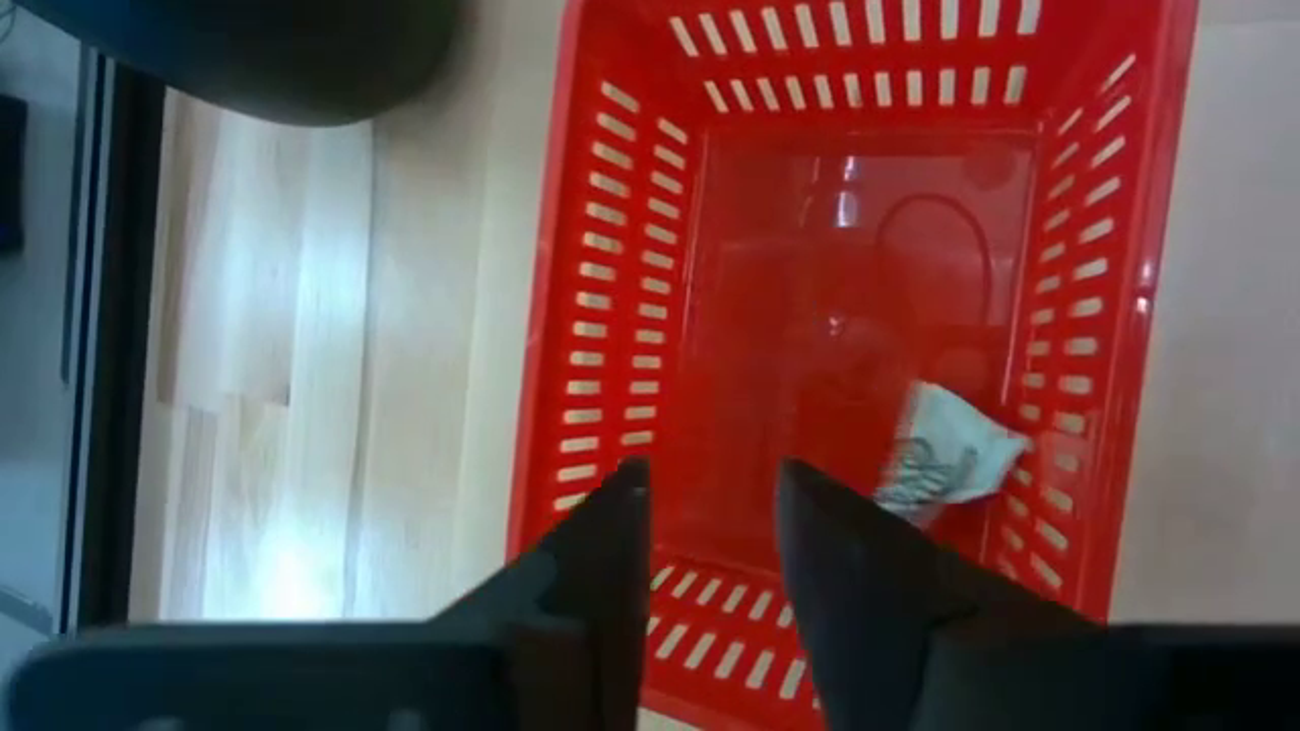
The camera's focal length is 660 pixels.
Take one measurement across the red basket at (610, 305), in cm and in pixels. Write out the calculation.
Physical size ~ 11.1 cm
Edge pixels: (533, 320), (1139, 385)
Apparent size = sqrt((1139 - 533)**2 + (385 - 320)**2) = 609 px
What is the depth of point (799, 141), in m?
0.175
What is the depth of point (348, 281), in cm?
24.6
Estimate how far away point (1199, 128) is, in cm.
14.3
